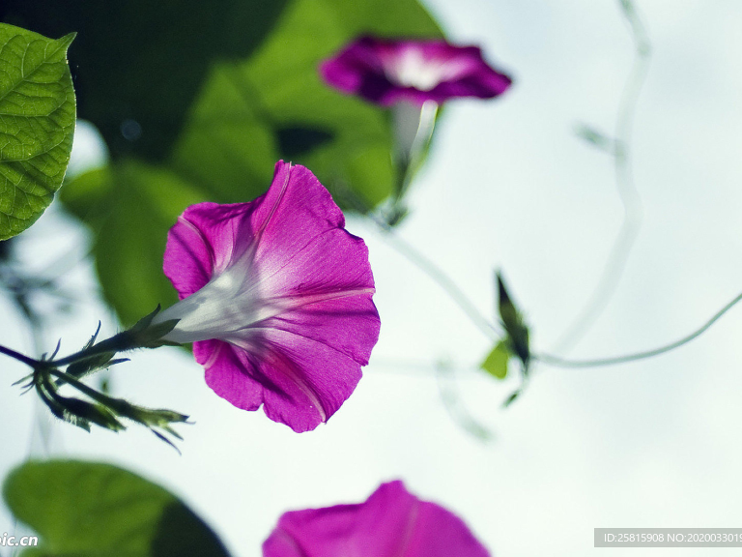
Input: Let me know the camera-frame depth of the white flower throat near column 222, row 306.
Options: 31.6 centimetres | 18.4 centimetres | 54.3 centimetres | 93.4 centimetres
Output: 18.4 centimetres
